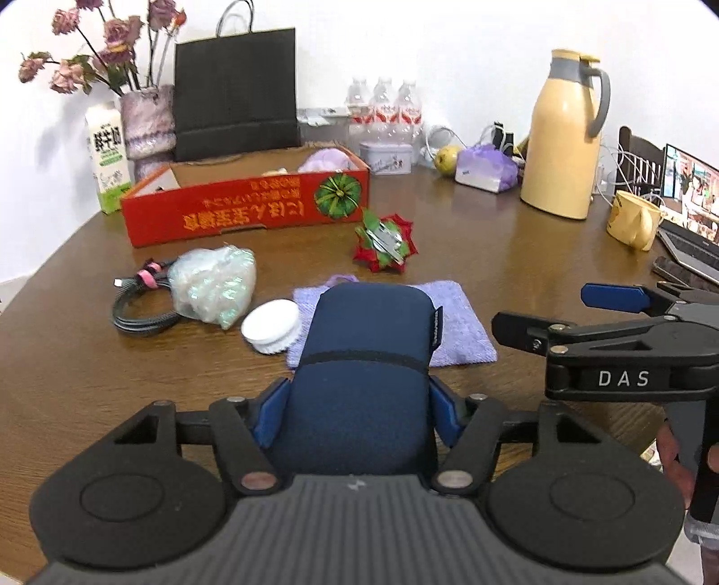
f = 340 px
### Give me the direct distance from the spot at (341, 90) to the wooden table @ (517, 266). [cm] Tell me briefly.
About 61.1 cm, straight-line.

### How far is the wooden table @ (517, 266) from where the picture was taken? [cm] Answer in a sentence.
The camera is 34.3 cm from the wooden table @ (517, 266).

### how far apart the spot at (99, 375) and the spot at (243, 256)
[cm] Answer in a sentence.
I get 14.9 cm.

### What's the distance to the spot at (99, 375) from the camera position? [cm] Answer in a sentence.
That's 19.4 cm.

